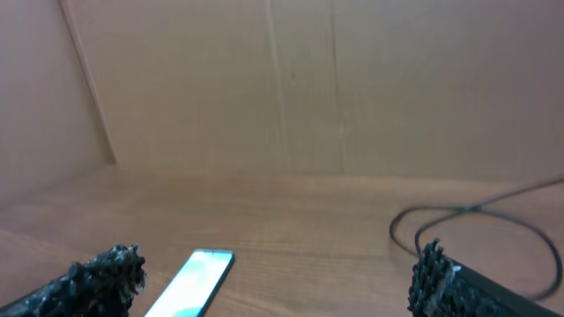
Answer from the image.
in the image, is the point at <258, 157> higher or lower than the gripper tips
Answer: higher
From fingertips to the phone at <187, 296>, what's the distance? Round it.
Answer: 35 centimeters
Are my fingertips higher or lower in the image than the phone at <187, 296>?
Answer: higher
